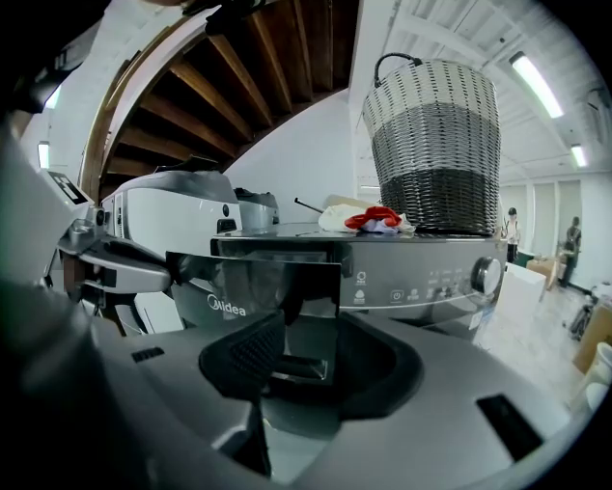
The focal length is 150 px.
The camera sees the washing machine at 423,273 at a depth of 6.4 in.
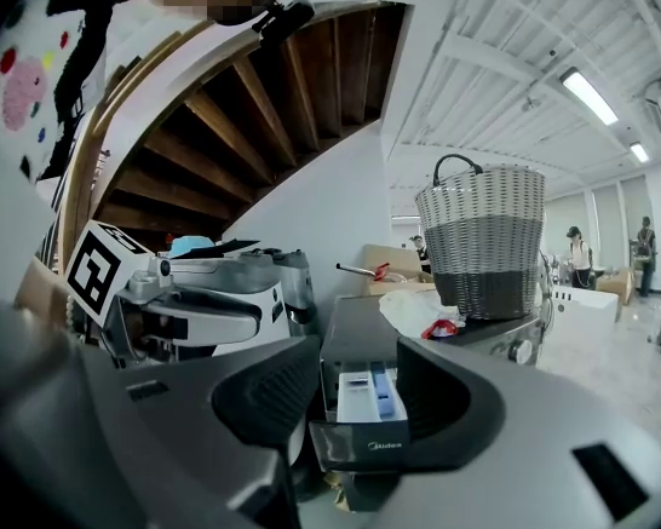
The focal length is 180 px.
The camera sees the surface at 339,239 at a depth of 70.6 in.
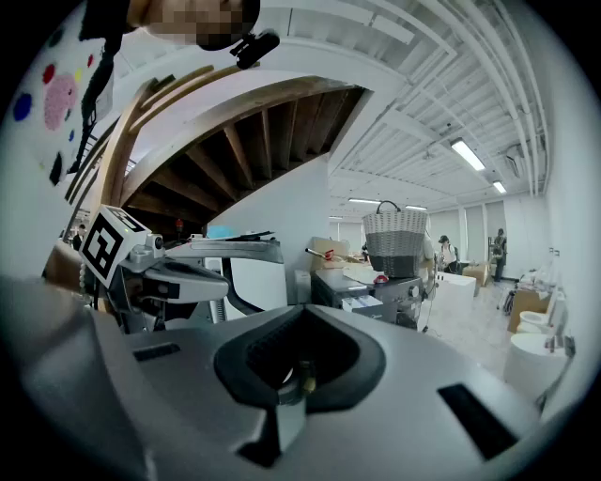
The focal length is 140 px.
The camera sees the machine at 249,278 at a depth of 23.8 in.
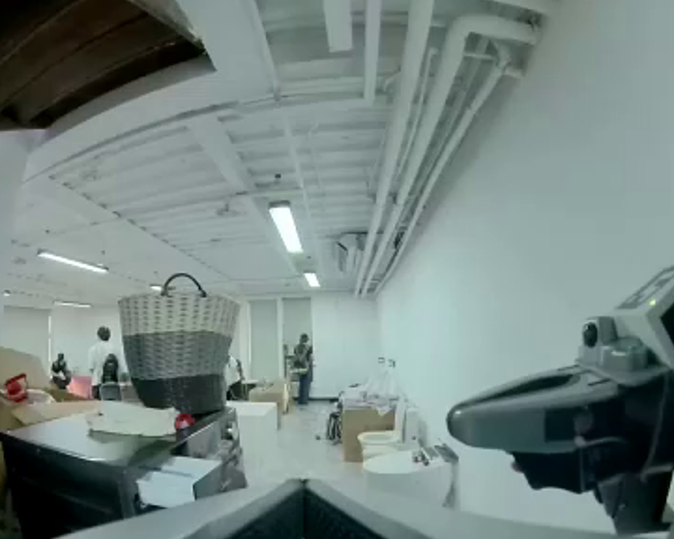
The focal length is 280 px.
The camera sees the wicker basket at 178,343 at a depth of 30.4 in.
